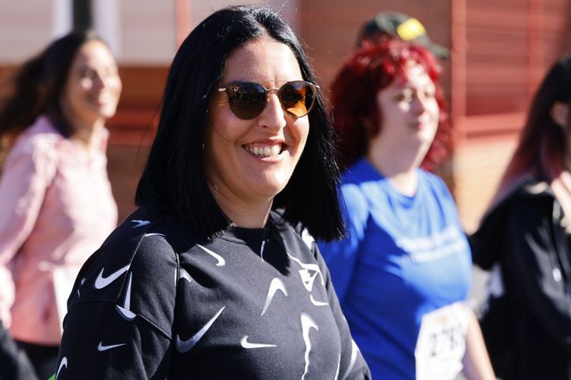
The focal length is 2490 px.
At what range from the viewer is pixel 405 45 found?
7.60 meters

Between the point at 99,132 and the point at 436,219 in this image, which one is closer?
the point at 436,219

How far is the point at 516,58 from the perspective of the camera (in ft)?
94.1

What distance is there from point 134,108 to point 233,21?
2404 cm

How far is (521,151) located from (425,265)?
1.46 m

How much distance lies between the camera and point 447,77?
26.2 m

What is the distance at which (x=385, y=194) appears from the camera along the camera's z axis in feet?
23.1

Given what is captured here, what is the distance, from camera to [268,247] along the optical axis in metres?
4.44

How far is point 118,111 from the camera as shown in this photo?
28313mm

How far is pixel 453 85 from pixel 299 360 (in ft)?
71.9

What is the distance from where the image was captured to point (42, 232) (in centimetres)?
884

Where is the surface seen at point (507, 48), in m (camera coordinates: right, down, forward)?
(2.52, -1.60, 28.13)

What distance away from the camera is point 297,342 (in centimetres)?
425

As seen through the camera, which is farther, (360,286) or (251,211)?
(360,286)

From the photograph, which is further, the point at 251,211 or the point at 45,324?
the point at 45,324

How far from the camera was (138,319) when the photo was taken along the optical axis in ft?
12.7

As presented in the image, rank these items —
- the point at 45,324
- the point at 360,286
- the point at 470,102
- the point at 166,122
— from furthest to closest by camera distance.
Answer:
the point at 470,102, the point at 45,324, the point at 360,286, the point at 166,122

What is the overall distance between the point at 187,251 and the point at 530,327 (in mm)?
3734

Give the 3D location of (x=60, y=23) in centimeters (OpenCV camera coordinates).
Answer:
(-248, -184, 2751)

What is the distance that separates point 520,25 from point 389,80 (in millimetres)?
21393

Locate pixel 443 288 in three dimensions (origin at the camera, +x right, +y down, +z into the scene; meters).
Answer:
(0.44, 0.28, 6.99)

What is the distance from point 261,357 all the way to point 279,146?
482 mm

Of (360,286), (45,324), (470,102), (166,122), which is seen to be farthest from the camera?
(470,102)
